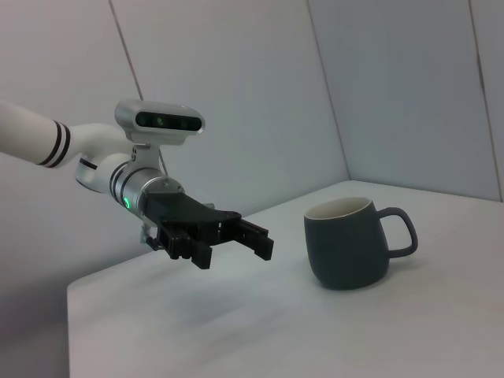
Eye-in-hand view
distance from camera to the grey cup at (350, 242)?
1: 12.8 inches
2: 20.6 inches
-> 2
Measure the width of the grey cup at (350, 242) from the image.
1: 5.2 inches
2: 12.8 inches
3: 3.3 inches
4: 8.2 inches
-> 1
